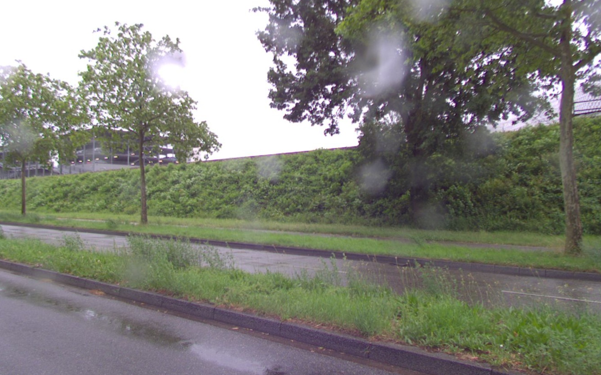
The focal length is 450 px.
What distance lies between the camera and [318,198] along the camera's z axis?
31.5 meters

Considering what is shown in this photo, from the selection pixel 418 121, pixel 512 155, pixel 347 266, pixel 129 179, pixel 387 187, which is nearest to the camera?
pixel 347 266

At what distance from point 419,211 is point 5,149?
31748 millimetres

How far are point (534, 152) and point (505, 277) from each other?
18.8m

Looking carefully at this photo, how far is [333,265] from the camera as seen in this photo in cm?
1141

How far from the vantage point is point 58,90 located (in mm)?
32090

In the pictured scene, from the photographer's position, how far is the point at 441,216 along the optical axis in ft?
83.7

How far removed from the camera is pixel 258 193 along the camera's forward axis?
116 feet

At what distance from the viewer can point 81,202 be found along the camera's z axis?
5093 centimetres

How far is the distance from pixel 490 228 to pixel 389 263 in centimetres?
1210

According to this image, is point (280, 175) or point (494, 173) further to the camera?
point (280, 175)

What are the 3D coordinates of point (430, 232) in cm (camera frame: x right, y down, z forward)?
(546, 186, 1981)

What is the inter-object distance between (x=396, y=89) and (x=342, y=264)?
1166cm

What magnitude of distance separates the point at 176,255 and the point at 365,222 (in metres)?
19.9

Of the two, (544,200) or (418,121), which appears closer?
(418,121)

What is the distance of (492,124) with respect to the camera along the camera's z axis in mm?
25164

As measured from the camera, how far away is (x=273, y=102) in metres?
25.2

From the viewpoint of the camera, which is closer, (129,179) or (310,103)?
(310,103)

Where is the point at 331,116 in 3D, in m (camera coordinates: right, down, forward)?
(1.74, -3.92, 25.90)

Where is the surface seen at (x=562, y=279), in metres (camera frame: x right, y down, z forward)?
(5.64, 1.95, 10.43)

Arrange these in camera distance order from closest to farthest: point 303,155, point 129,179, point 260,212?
point 260,212, point 303,155, point 129,179

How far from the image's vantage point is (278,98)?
24.3 metres

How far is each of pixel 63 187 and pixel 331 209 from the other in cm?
4532
